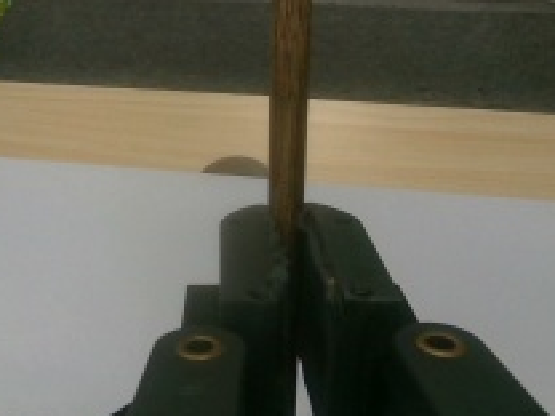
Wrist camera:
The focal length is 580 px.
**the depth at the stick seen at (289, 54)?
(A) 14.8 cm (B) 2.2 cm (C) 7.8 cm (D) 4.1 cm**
(C)

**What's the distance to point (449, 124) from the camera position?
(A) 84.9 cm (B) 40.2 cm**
(B)

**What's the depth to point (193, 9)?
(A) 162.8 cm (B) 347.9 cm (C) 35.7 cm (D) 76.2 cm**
(A)

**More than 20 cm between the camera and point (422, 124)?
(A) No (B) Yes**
(B)

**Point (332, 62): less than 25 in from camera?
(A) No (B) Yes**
(A)

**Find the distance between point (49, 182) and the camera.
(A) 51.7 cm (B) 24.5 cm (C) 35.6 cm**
(C)

